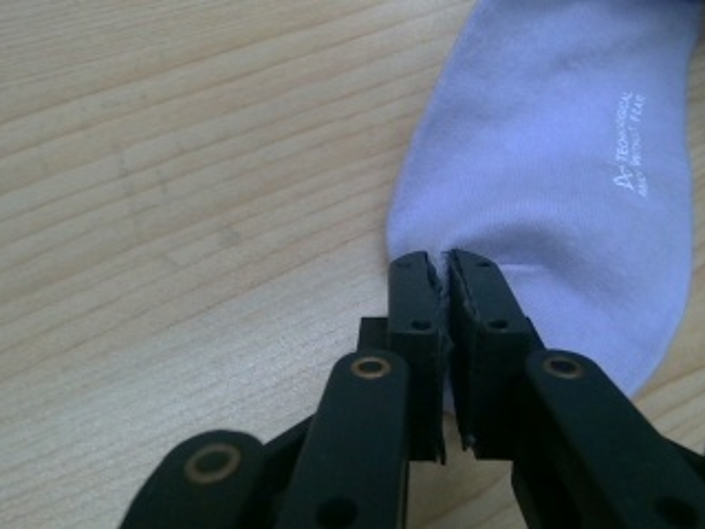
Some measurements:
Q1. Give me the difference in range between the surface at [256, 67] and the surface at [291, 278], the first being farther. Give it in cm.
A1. 2.5 centimeters

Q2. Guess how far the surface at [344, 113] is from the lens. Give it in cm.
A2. 14.1 centimeters

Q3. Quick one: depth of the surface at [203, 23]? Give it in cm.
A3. 15.4 centimeters

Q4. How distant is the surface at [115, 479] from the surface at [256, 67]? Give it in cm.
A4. 11.6 centimeters

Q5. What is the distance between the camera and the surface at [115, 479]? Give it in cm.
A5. 10.6 centimeters

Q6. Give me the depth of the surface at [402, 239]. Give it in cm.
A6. 10.8 centimeters

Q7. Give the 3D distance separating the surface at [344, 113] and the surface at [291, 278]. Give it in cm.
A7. 5.3 centimeters

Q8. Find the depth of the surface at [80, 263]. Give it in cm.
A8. 12.5 centimeters

